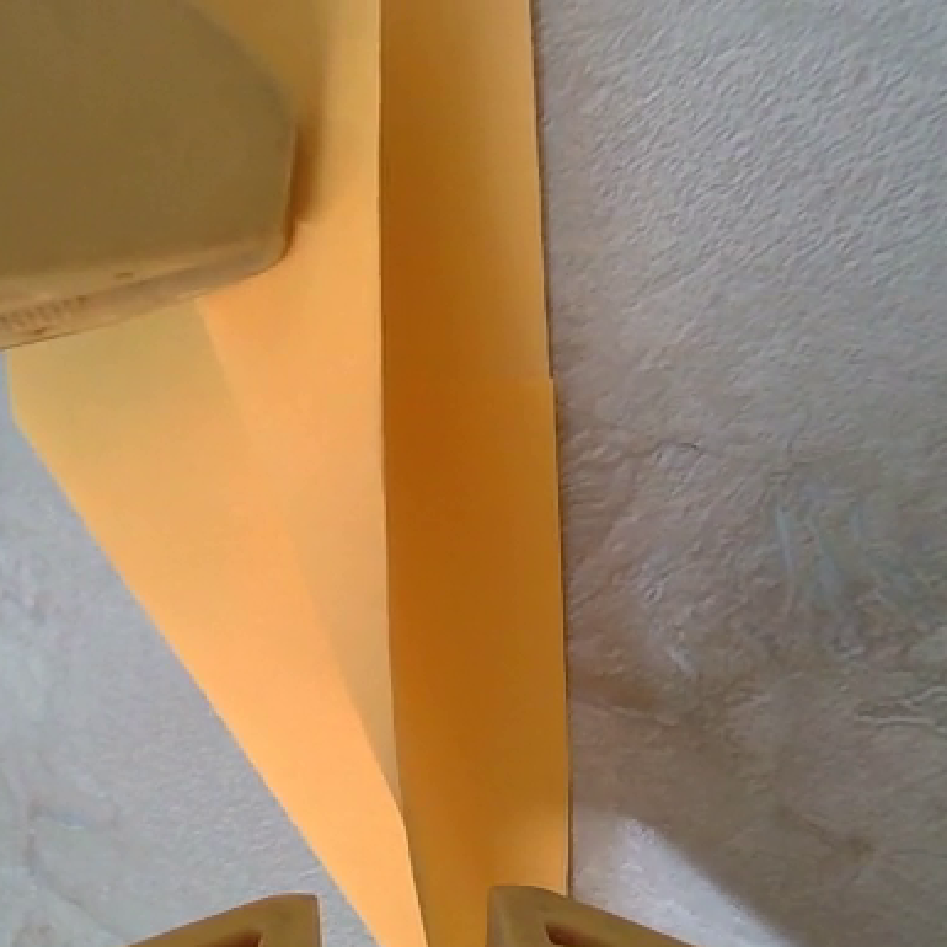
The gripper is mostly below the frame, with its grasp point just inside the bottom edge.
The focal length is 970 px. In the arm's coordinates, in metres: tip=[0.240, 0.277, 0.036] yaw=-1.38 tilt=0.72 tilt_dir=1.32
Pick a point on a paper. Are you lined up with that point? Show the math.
Paper: pixel (303, 456)
Spot straight below the gripper: (516, 862)
Offset right in the image ≈ -0.023 m
Offset up in the image ≈ 0.044 m
Image right, in the arm's axes = (cos(yaw), sin(yaw)) = (cos(-1.38), sin(-1.38)) = (0.190, -0.982)
Image up, in the arm's axes = (-sin(yaw), cos(yaw)) = (0.982, 0.190)
Move = offset right * image right + offset up * image up = -0.023 * (0.190, -0.982) + 0.044 * (0.982, 0.190) = (0.039, 0.031) m
Target = tip + move = (0.240, 0.277) + (0.039, 0.031) = (0.279, 0.308) m
Distance to move = sqrt(0.039^2 + 0.031^2) = 0.050 m
Lined up (within 0.02 m)? 0.050 >= 0.02, so no
